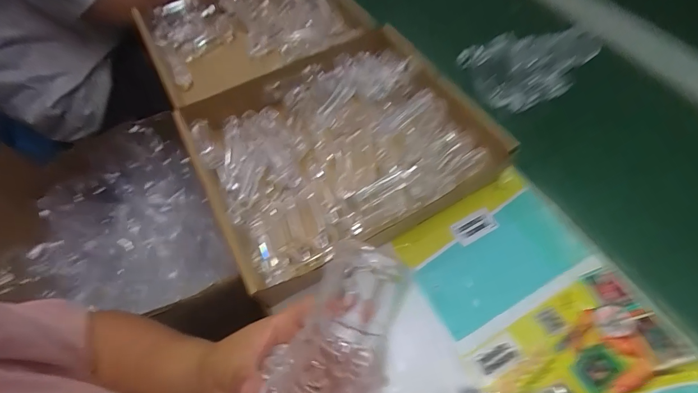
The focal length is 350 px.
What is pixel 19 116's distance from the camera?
723 millimetres

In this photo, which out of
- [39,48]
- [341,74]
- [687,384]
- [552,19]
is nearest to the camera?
[687,384]

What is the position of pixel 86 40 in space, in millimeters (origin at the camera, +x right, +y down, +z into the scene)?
(-515, -306, 678)

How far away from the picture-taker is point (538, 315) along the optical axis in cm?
34.4

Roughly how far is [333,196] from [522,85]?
11.83 inches

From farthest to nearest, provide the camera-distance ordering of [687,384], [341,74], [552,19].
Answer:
1. [552,19]
2. [341,74]
3. [687,384]

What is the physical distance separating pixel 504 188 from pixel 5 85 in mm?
922

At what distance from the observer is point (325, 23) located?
1.734 ft

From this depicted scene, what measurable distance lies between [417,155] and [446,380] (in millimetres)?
234

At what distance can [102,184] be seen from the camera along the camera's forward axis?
638 millimetres

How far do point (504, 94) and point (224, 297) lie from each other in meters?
0.469

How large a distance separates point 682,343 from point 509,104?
1.046 ft

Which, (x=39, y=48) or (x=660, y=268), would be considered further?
(x=39, y=48)

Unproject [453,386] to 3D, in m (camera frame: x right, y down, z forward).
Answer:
(0.094, 0.172, 0.314)

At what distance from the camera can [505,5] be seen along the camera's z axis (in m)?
0.874

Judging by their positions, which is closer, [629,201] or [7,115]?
[629,201]

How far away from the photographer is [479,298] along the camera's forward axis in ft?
1.171

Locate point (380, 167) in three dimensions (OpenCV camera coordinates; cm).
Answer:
(3.8, -3.5, 41.6)

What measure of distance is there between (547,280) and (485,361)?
4.36 inches

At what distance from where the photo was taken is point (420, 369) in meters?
0.322

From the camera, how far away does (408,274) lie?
370 mm

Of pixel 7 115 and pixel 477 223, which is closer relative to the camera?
pixel 477 223

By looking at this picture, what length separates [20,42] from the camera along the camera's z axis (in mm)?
639
